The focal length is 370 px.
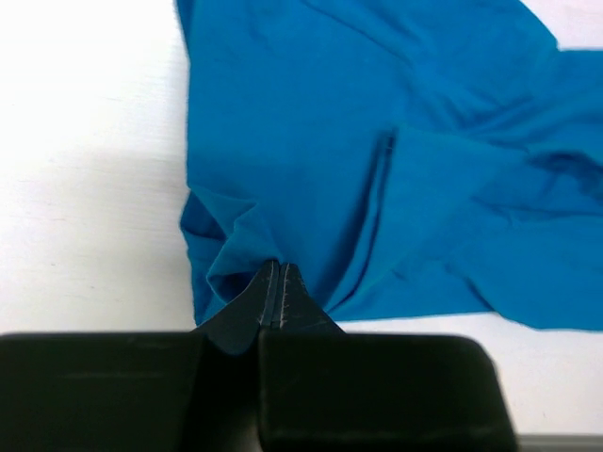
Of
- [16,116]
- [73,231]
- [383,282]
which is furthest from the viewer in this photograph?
[383,282]

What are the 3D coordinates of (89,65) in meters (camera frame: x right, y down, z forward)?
(-0.114, -0.091, 0.202)

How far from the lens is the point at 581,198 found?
0.263m

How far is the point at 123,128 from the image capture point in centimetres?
21.6

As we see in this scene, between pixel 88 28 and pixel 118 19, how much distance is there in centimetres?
1.7

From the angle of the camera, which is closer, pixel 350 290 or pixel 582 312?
pixel 350 290

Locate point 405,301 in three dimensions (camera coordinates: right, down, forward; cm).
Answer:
(8.3, 5.4, 27.7)

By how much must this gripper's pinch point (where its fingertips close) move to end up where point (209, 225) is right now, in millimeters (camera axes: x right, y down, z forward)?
(-49, -19, 89)

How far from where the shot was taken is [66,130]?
0.697 ft

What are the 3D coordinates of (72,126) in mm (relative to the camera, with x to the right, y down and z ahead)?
(-129, -60, 212)

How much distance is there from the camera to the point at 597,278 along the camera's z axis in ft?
0.955

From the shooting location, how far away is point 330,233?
249mm

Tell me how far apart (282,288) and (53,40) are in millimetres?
193

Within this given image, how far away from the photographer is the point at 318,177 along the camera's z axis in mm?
237

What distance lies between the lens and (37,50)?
0.197 metres

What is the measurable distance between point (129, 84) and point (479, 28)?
0.207 meters

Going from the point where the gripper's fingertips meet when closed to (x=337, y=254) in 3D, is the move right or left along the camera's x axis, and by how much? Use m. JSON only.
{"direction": "right", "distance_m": 0.035}

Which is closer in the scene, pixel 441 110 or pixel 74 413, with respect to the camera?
pixel 74 413

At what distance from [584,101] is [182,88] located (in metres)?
0.251

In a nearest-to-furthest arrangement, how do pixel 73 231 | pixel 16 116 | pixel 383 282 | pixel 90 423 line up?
pixel 90 423 < pixel 16 116 < pixel 73 231 < pixel 383 282

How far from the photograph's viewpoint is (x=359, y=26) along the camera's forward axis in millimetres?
210

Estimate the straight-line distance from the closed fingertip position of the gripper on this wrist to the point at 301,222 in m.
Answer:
0.098

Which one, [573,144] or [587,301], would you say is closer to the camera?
[573,144]

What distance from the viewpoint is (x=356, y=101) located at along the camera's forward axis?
22.5cm

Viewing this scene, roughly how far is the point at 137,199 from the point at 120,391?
21.9 cm

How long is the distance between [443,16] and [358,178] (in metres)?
0.105

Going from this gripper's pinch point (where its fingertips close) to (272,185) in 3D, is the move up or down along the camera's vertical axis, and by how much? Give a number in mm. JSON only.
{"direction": "up", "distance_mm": 44}
